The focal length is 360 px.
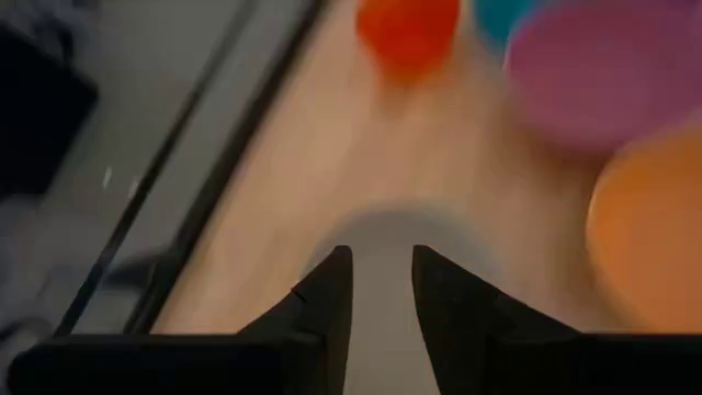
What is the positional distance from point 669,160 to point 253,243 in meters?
0.39

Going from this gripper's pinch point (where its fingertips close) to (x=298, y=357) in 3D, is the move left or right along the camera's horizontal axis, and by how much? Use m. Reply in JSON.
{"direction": "left", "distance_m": 0.016}

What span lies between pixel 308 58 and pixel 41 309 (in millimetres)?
1606

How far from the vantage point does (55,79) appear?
1532mm

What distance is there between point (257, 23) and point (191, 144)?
0.61m

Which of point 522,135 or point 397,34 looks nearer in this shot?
point 522,135

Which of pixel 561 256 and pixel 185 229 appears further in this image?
pixel 185 229

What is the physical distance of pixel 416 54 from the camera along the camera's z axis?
1.332 ft

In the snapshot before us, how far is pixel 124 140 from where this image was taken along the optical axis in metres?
1.56

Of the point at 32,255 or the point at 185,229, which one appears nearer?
the point at 185,229

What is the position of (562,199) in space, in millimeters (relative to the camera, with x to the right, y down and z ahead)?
(193, -2, 327)

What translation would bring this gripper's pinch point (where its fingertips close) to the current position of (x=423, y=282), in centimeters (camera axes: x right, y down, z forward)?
(0.8, 0.2, -1.8)

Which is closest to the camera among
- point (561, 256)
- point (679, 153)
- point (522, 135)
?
point (679, 153)

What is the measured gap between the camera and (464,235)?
0.34 metres

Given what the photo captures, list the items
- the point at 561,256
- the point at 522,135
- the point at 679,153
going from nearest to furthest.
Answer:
1. the point at 679,153
2. the point at 561,256
3. the point at 522,135

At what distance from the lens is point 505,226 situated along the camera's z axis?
334 millimetres

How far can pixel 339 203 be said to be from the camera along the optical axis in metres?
0.39

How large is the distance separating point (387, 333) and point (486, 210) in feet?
0.49

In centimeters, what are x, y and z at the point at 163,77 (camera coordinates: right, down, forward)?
(-87.2, -57.0, 162.0)

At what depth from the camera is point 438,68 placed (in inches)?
15.94

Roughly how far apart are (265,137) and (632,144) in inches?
14.40

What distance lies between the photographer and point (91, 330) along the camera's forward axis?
50.33 inches

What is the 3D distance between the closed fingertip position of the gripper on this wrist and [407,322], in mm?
244

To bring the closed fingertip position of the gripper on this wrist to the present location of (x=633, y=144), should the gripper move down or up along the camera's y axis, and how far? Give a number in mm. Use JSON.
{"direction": "up", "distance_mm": 62}

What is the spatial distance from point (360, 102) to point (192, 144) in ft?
4.01

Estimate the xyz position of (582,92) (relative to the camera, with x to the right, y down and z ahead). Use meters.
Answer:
(0.222, -0.105, 0.341)

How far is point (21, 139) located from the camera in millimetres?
1486
